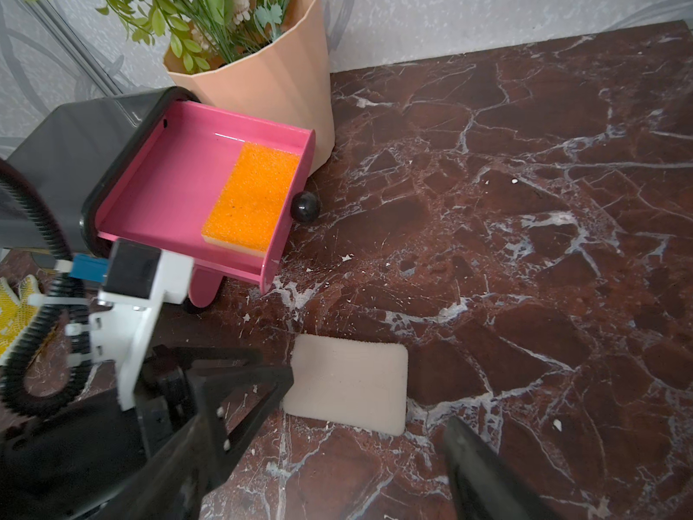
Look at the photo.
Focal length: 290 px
### What's the approach-axis offset to the orange sponge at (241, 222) from the fingertips in mm?
Along the tool axis, the orange sponge sits beyond the tool tip by 200 mm.

### quick check: the black knob at (305, 210) left or right of the tool tip
For alignment with the black knob at (305, 210), the direction of travel is left.

### Tell me the sideways offset of the orange sponge relative to the end effector. Use mm.
The sideways correction needed to align the end effector with the orange sponge is 79 mm to the left.

### How far away does the black knob at (305, 210) sit from the point where this was shot in mm?
In this image, the depth of the black knob at (305, 210) is roughly 280 mm.

